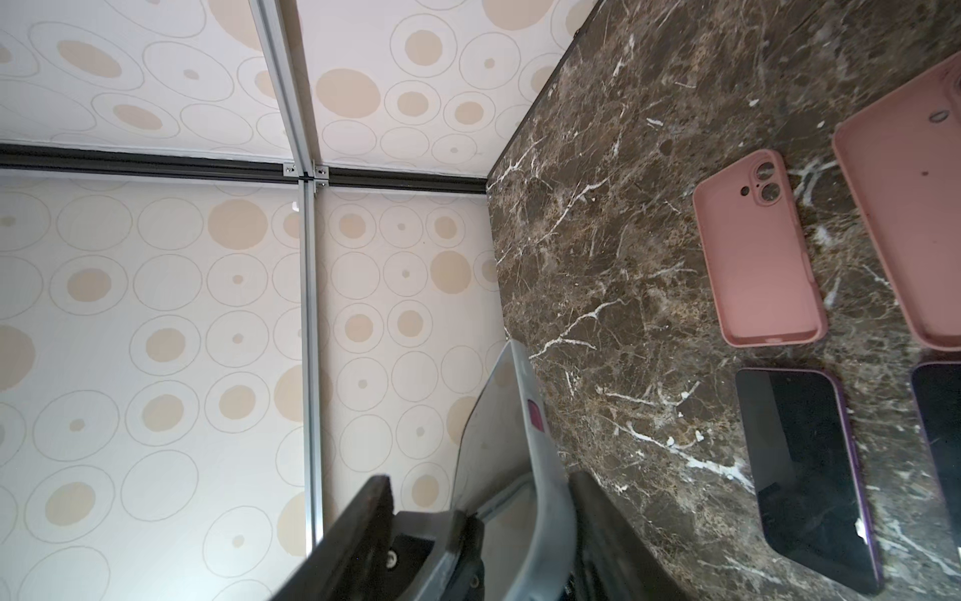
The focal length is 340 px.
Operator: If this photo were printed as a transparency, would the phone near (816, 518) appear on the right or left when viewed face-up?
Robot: Right.
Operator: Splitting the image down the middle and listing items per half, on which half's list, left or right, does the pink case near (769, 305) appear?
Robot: Right.
